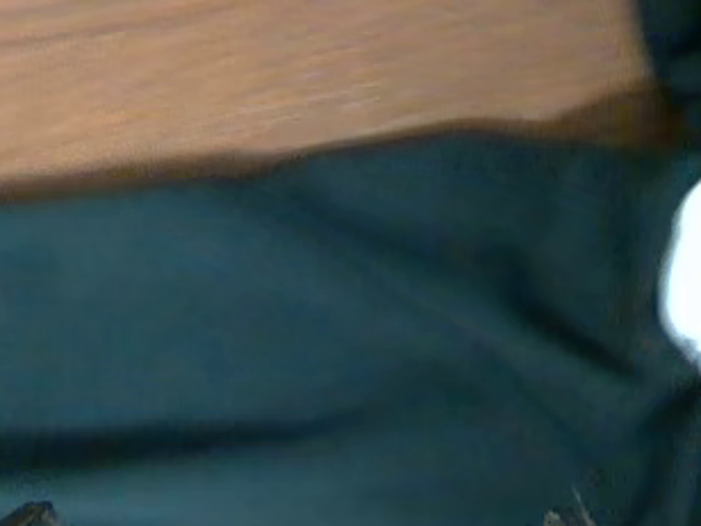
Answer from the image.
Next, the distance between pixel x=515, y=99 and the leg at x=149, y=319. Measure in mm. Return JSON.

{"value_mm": 138}

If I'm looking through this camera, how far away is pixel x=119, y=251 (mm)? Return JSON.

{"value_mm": 250}

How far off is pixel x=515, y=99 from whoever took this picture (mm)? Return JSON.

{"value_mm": 216}

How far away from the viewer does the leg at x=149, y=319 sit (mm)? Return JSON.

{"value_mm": 250}

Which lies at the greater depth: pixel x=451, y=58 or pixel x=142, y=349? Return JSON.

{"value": "pixel x=142, y=349"}

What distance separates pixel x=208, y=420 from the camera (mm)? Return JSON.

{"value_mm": 250}

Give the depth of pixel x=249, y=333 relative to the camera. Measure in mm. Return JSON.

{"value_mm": 243}

